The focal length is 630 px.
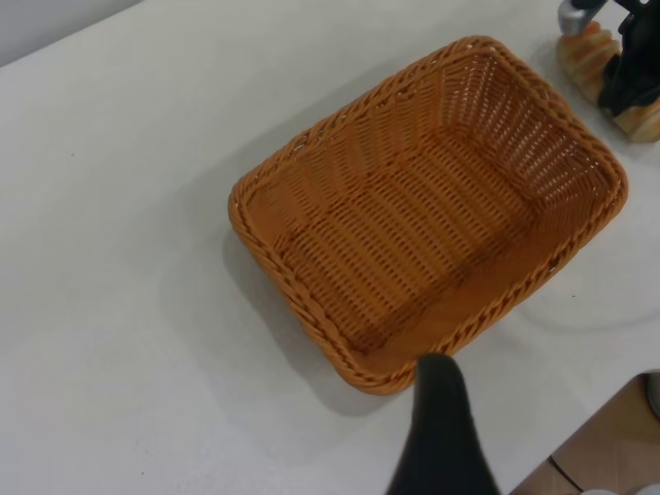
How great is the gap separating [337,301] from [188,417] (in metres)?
0.143

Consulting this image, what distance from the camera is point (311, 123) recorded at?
59.2 centimetres

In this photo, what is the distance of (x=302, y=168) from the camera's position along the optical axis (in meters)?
0.485

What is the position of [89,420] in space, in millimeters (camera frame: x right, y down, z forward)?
(-179, 120, 461)

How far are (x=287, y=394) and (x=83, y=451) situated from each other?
14.8 centimetres

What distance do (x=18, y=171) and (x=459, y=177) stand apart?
0.382 metres

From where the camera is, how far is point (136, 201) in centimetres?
54.2

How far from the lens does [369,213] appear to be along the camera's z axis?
54.5 cm

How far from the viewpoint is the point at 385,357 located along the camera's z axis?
1.526 ft

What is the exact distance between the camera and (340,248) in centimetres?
52.9

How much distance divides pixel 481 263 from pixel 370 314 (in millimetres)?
107

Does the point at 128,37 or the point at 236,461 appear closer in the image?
the point at 236,461

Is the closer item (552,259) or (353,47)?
(552,259)

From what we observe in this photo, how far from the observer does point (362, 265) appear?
526mm

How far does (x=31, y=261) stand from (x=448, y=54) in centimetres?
37.4

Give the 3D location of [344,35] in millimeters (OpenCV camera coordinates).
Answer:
(8, -222, 645)

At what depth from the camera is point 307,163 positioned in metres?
0.486

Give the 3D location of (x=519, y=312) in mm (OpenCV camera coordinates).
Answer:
(152, 49, 529)

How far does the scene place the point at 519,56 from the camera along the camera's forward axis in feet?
2.138

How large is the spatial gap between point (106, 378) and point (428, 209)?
11.58 inches

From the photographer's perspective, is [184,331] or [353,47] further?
[353,47]
